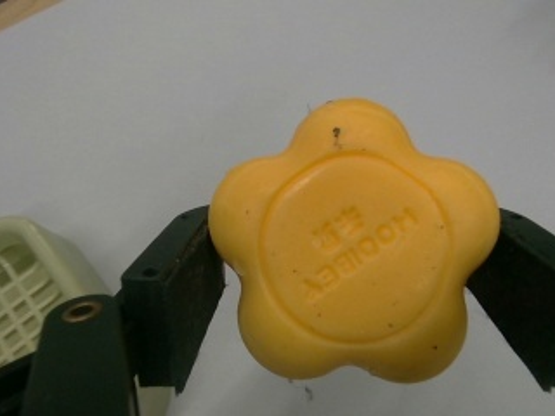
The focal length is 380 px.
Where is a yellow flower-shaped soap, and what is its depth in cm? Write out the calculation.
Location: (354, 221)
Edges: (349, 363), (358, 100)
Apparent size = √((358 − 349)² + (363 − 100)²) = 263 px
True size ≈ 5.0 cm
Distance from the camera = focal length × true size ÷ apparent size = 380 × 5.0 ÷ 263 = 7.2 cm
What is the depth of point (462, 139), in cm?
23.3
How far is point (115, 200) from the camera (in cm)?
22.0
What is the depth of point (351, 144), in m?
0.070
